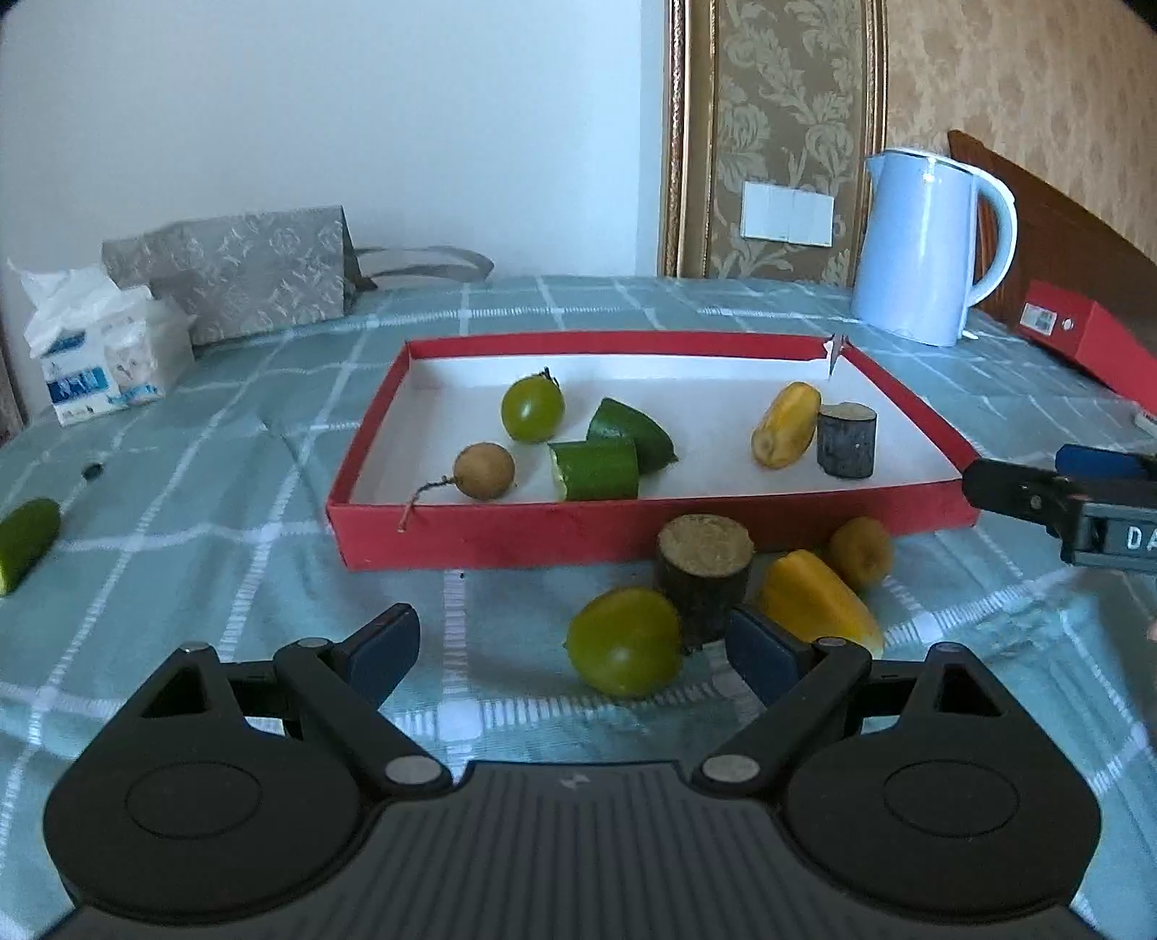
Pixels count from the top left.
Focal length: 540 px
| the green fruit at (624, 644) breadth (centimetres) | 3.4 |
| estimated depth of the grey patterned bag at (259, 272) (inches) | 17.7 |
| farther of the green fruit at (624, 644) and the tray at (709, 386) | tray |
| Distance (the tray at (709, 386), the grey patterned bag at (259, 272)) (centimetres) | 44.3 |
